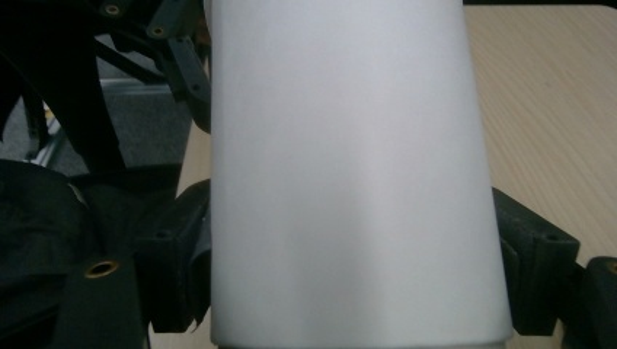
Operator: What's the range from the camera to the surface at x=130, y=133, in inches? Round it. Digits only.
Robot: 47
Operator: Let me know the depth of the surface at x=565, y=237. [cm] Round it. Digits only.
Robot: 7
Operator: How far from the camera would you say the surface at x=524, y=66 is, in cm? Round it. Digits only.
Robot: 38
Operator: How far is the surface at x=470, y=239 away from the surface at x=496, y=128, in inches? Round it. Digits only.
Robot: 12
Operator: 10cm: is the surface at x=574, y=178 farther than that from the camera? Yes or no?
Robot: yes
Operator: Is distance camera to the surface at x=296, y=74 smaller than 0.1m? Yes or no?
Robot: yes
